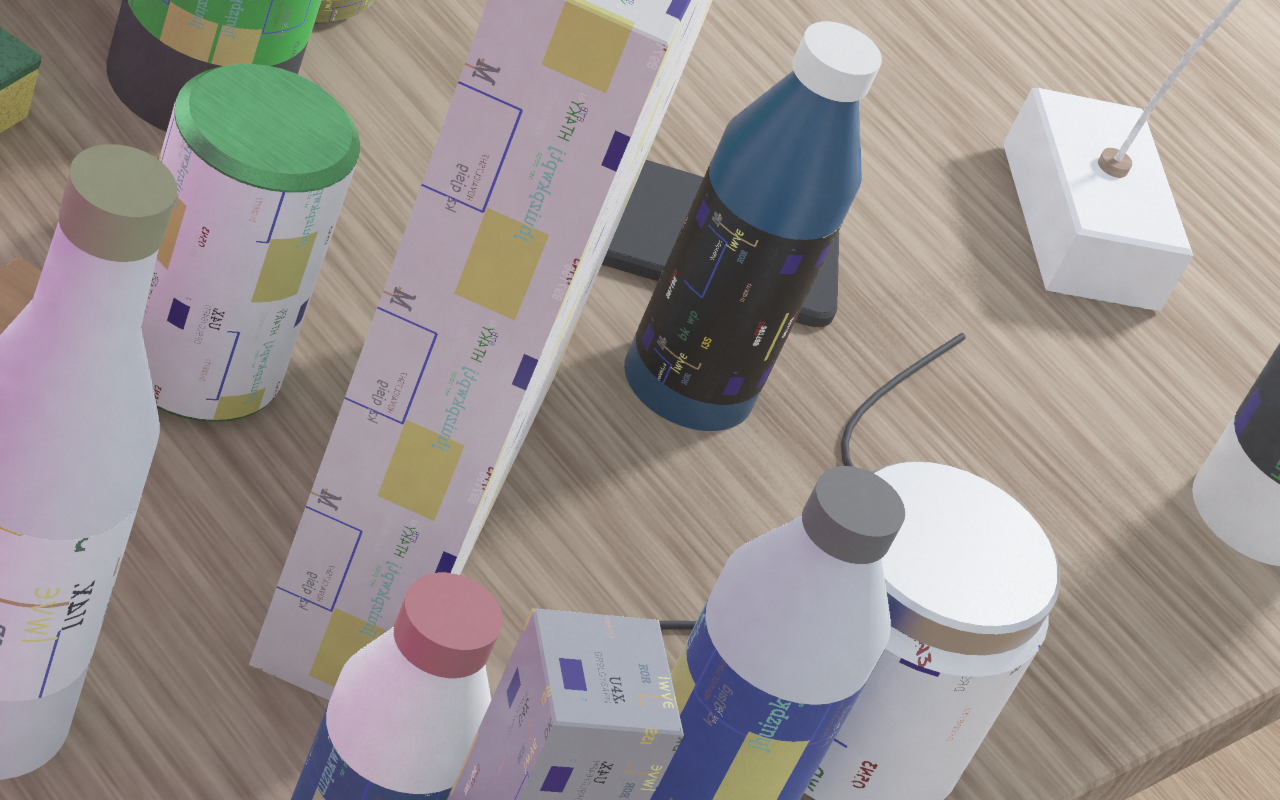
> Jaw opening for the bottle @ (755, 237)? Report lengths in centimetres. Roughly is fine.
5
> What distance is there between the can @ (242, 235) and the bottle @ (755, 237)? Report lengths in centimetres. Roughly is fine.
20
